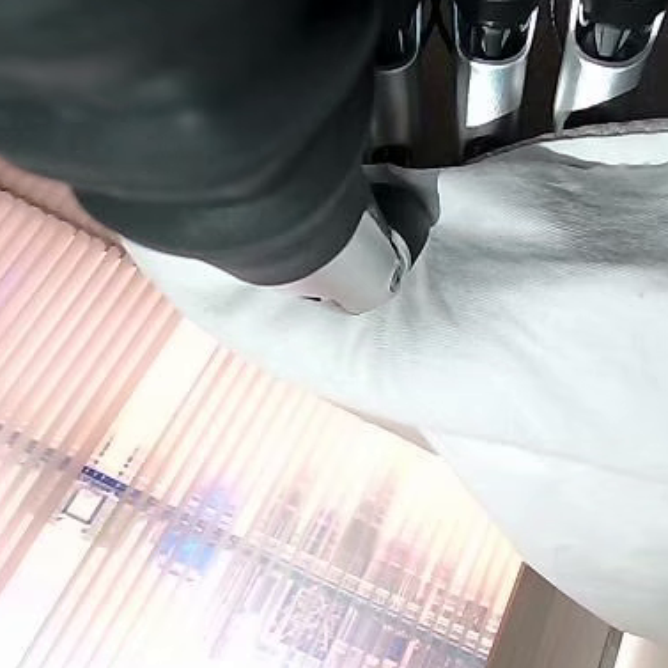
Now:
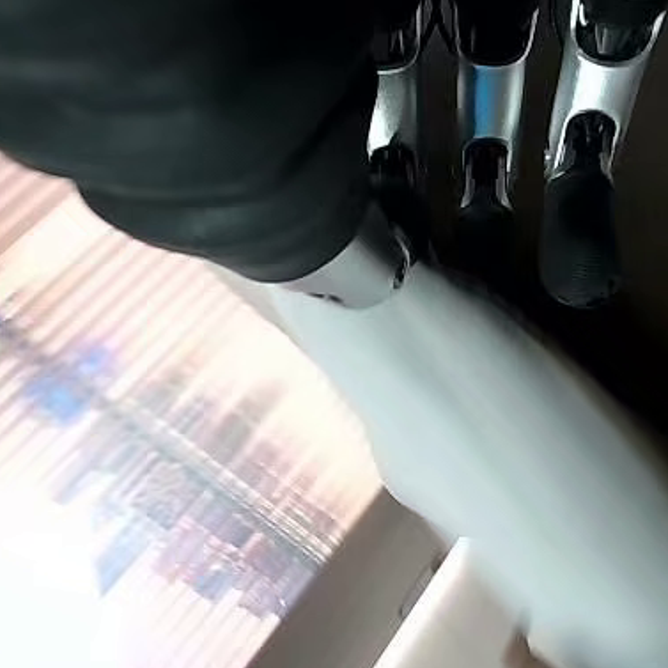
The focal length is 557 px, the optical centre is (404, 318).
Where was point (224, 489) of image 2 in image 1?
[367, 602]
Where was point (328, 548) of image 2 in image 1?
[489, 640]
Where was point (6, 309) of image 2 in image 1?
[126, 473]
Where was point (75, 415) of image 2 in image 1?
[209, 561]
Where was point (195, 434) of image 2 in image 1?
[325, 552]
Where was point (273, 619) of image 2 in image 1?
out of view
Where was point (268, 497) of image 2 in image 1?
[413, 599]
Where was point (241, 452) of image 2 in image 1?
[374, 558]
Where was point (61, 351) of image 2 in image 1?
[183, 501]
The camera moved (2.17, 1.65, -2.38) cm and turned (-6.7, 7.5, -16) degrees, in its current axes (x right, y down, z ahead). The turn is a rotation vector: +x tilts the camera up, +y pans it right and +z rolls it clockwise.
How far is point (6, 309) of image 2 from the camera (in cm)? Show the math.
In image 1: (126, 473)
Lens distortion: small
With the camera's turn undone = (126, 473) rotated by (6.7, -7.5, 16) degrees = (9, 318)
Shift in y = 318 - 309 = 9 px, too small to triangulate
Depth by eye ≈ 114.0 cm
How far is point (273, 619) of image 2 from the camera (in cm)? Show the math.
In image 1: out of view, so can't triangulate
Depth by eye ≈ 126.5 cm
